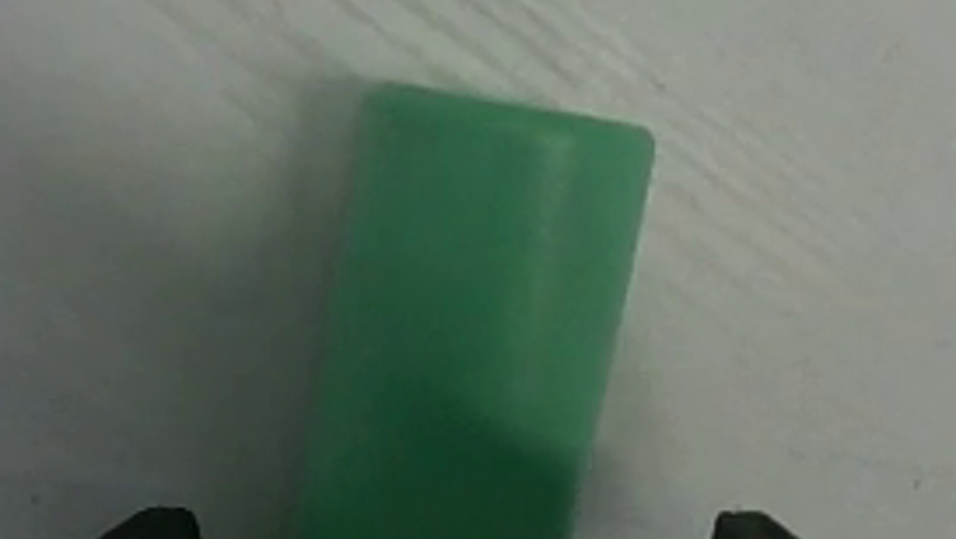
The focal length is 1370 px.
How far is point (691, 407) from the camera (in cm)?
16.3
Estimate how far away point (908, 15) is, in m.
0.16
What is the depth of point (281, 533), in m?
0.15
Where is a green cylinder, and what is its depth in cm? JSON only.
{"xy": [499, 211], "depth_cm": 12.0}
